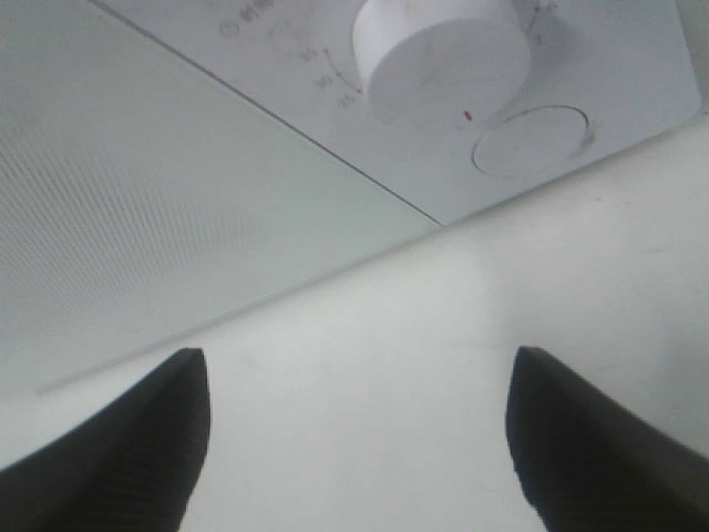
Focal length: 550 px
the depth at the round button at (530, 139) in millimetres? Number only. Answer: 171
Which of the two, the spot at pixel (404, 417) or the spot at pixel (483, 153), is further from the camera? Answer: spot at pixel (404, 417)
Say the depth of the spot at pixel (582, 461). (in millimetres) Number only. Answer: 88
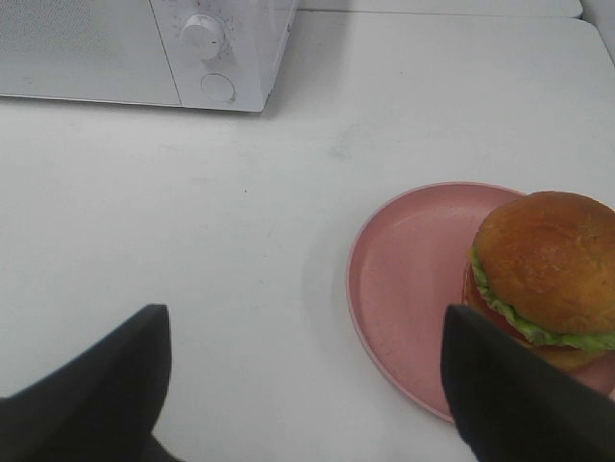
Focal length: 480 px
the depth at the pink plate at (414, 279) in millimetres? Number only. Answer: 391
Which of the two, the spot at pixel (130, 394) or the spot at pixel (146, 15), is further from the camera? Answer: spot at pixel (146, 15)
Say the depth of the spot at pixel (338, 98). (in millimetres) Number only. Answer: 555
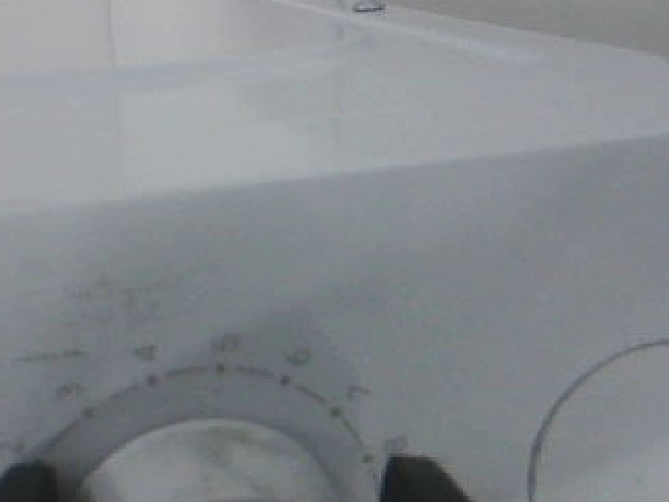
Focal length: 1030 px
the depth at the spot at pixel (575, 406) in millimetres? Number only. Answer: 138
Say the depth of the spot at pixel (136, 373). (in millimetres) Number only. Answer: 116
